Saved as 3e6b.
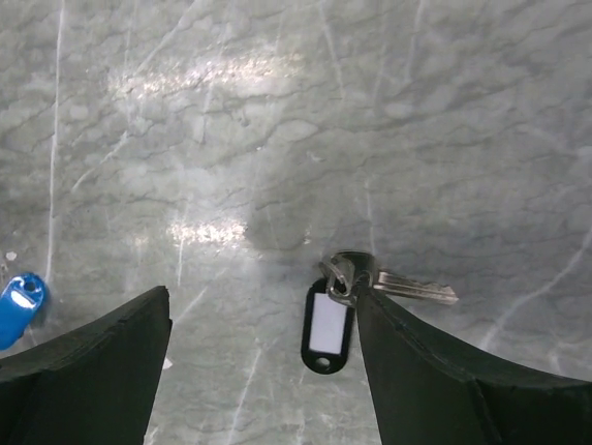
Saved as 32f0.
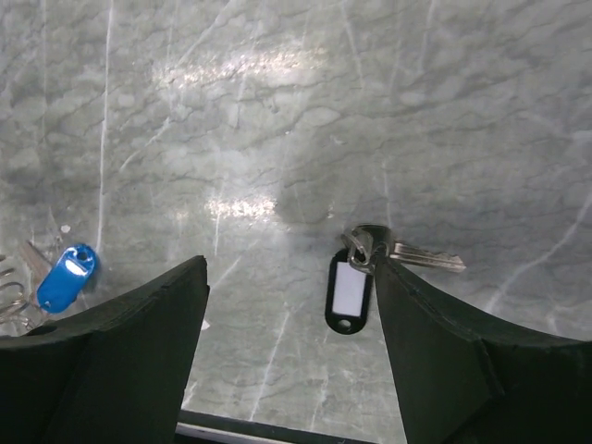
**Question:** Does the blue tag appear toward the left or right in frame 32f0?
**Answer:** left

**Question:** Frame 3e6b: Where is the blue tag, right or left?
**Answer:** left

